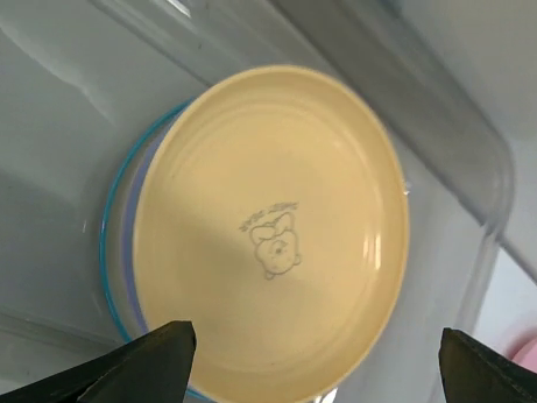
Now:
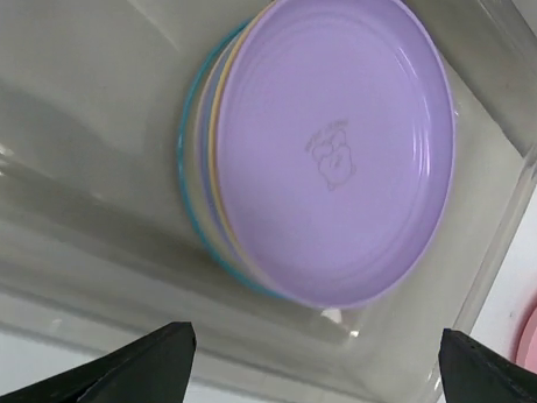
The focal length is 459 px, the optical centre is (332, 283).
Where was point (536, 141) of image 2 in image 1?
[492, 211]
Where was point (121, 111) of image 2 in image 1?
[31, 209]
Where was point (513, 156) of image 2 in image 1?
[471, 225]
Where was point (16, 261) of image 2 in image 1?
out of view
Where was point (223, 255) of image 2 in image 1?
hidden
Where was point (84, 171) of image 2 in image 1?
out of view
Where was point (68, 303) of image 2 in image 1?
out of view
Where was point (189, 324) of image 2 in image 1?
on the gripper
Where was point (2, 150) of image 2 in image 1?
out of view
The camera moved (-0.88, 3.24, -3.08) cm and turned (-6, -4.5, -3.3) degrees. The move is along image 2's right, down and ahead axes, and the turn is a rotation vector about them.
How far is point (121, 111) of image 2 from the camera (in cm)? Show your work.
Same point in image 1: (31, 209)
Lens distortion: small
With the camera's turn undone = (31, 209) rotated by (6, 4.5, 3.3) degrees = (80, 147)
Parallax in x = 80 - 121 = -41 px
Pixels from centre = 80 - 332 = -252 px
Depth = (focal length * move right - pixels from centre * move ahead) / parallax = (459 * (-0.88) - (-252) * (-3.08)) / (-41) = (-403.92 - 776.16) / (-41) = -1180.08 / (-41) = 28.8 cm
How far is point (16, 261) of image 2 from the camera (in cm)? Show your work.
Same point in image 1: out of view, so can't triangulate
Depth by eye ≈ 26.7 cm
